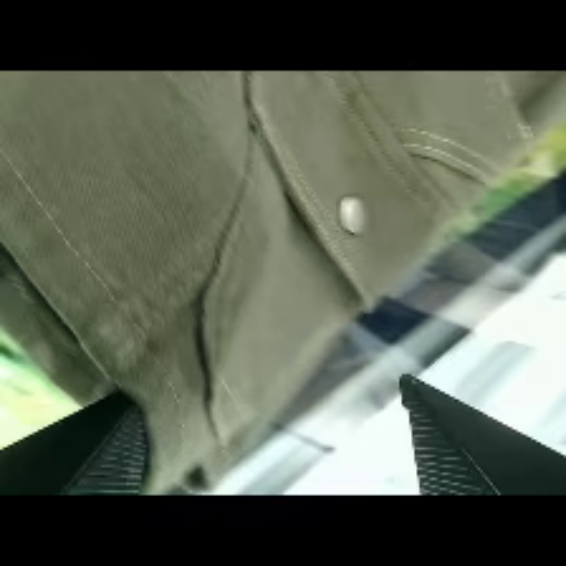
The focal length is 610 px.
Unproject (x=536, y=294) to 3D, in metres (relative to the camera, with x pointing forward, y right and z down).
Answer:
(0.434, 0.196, 0.001)

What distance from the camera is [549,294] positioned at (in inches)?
17.57

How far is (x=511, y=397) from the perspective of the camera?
42.9 centimetres

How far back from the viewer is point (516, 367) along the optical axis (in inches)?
16.90

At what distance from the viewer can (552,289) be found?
0.447 metres

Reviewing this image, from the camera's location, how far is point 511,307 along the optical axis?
16.32 inches

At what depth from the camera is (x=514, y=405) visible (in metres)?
0.433

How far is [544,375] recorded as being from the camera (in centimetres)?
45.6

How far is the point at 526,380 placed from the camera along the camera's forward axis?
0.440 m

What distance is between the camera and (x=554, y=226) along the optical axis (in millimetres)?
434
